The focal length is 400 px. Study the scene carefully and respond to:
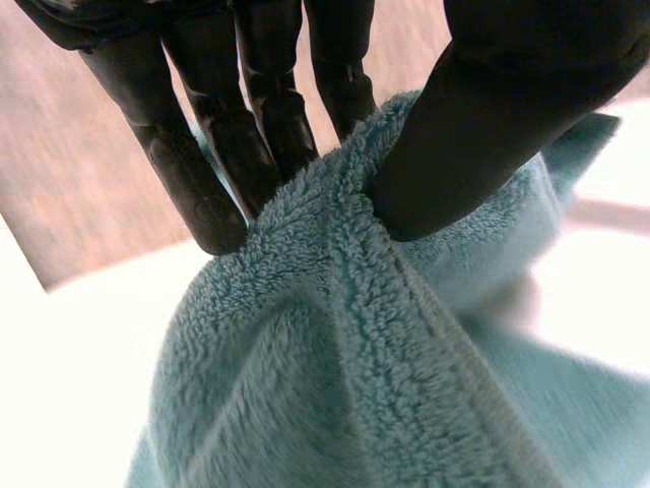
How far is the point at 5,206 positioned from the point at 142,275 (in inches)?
10.34

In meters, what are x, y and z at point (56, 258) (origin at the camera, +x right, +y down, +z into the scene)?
(-0.461, 0.019, 0.676)

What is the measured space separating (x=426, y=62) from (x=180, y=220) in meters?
0.517

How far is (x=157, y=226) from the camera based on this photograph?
2.278 ft

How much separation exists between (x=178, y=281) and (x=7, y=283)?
10.70 inches

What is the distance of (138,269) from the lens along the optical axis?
63.5cm

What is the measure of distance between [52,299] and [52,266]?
0.322 ft

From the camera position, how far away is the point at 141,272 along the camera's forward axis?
0.620m

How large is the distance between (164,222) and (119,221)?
0.073 metres

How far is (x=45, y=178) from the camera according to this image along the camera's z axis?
640mm

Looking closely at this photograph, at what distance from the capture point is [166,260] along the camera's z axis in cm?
64.3

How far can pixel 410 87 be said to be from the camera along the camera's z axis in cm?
71.4

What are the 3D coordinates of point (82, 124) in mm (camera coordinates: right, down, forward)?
(-387, -196, 629)

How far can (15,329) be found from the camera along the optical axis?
0.521 m

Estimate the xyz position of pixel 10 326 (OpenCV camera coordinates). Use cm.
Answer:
(-42.9, 10.8, 53.8)

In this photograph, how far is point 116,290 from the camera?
57.5 cm

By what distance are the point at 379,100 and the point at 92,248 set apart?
564 millimetres

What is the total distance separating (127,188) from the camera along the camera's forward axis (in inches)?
26.30
